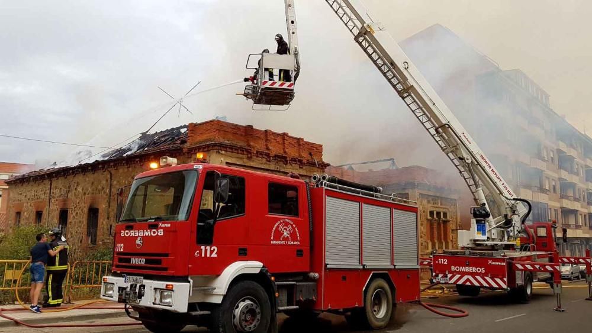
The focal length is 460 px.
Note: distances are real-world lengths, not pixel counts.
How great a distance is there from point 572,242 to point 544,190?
8309mm

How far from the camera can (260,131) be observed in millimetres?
15008

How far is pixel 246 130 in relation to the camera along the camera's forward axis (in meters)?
14.5

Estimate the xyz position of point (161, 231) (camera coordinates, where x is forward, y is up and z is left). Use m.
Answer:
(6.05, -0.86, 1.78)

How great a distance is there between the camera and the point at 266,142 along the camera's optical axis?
1518cm

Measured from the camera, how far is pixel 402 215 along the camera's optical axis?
9.73 meters

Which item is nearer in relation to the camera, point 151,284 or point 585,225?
point 151,284

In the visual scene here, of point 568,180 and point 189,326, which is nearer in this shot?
point 189,326

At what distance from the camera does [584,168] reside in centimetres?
4794

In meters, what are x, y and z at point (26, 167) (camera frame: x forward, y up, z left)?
(28.17, -0.07, 16.58)

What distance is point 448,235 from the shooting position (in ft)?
73.5

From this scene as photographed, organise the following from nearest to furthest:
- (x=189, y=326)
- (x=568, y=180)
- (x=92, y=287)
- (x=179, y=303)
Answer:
(x=179, y=303)
(x=189, y=326)
(x=92, y=287)
(x=568, y=180)

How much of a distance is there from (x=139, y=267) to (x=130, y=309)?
426cm

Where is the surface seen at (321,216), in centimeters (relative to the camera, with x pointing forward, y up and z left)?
(769, -83, -42)

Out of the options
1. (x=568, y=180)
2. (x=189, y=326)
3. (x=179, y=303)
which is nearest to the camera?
(x=179, y=303)

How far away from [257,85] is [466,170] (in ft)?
22.4

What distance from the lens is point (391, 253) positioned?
918 centimetres

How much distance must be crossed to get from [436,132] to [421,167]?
25.4 feet

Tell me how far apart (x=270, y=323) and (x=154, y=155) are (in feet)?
32.5

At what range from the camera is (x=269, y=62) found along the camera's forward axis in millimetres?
11789

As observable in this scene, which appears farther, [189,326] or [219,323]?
[189,326]

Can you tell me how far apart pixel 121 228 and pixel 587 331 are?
27.4 ft

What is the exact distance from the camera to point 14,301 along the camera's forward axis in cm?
997
